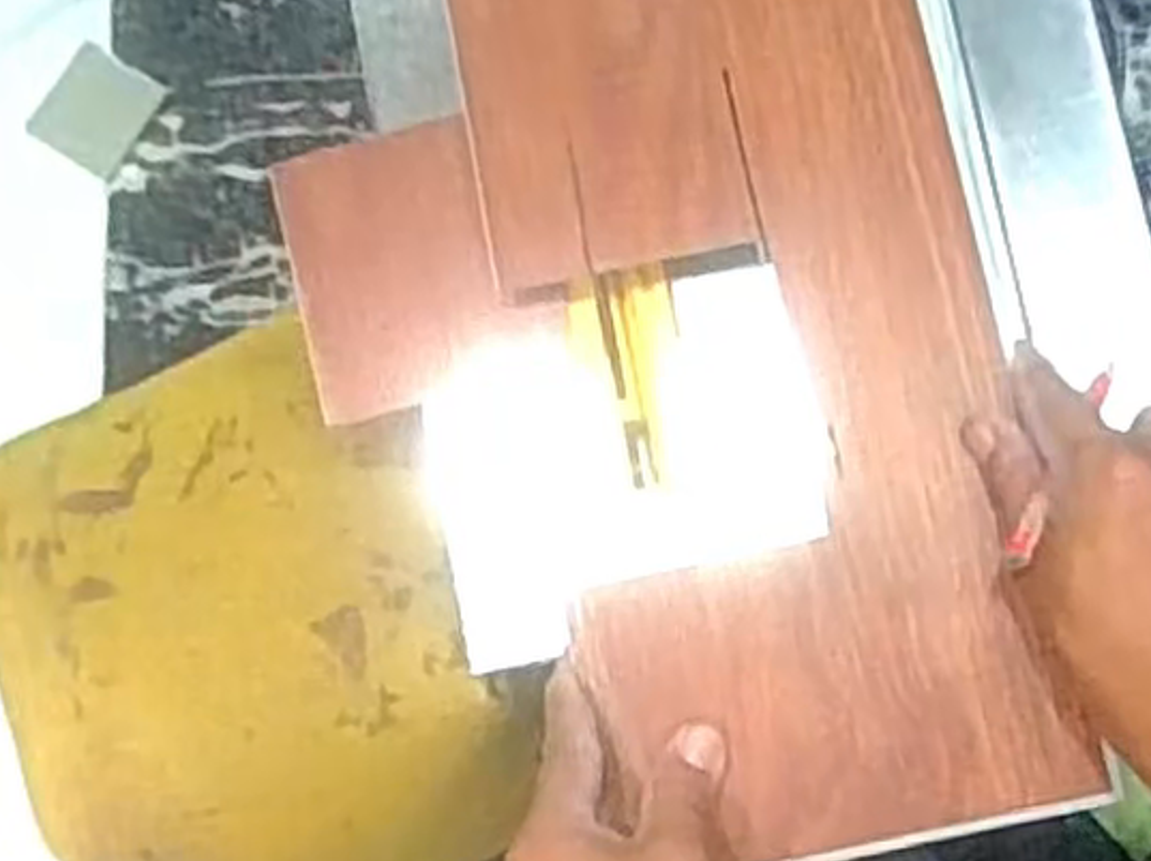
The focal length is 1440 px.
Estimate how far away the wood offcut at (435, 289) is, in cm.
57.7
